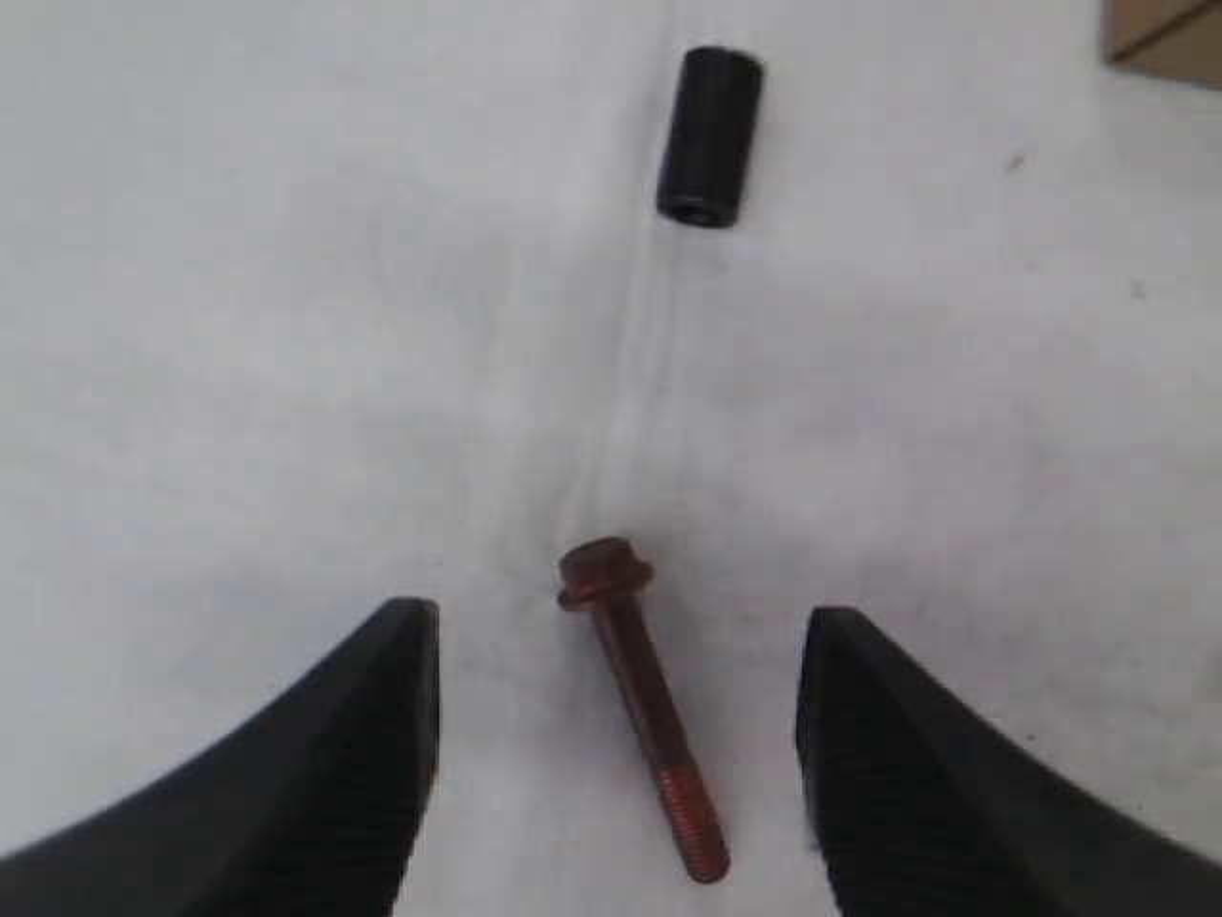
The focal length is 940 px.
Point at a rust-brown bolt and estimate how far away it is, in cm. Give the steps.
Position in the image: (604, 574)
Edge pixels: (586, 545), (717, 819)
Size in the image = sqrt((717 - 586)**2 + (819 - 545)**2) = 304 px
Real size ~ 6.4 cm
Depth = focal length * real size / size in the image = 940 * 6.4 / 304 = 19.8 cm
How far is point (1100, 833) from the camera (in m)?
0.070
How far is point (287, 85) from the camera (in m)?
0.193
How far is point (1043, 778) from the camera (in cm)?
7.9
